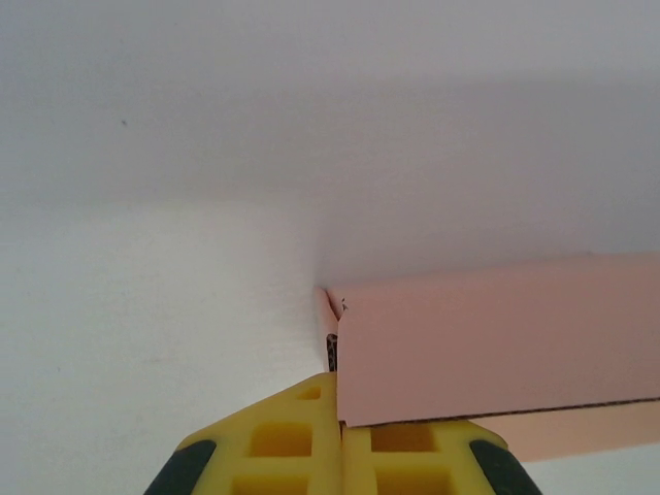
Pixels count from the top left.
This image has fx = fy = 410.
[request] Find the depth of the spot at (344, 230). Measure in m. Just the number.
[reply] 0.201
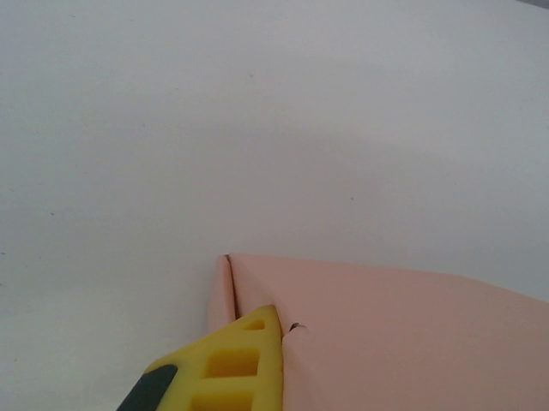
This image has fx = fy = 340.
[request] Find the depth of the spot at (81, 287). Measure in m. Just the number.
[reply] 0.163
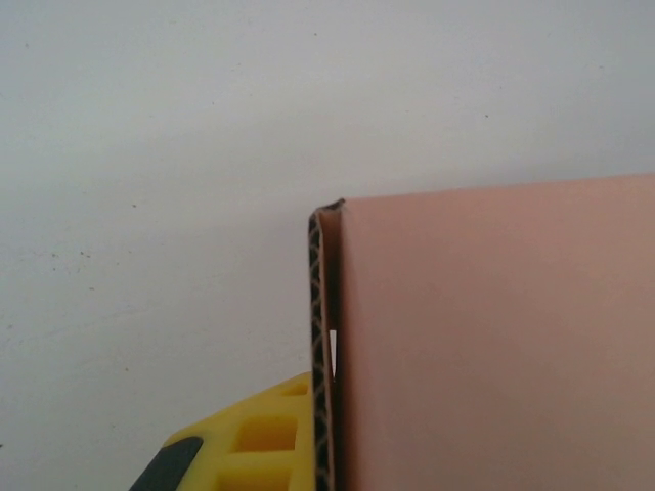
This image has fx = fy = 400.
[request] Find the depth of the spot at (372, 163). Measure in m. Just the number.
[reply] 0.190
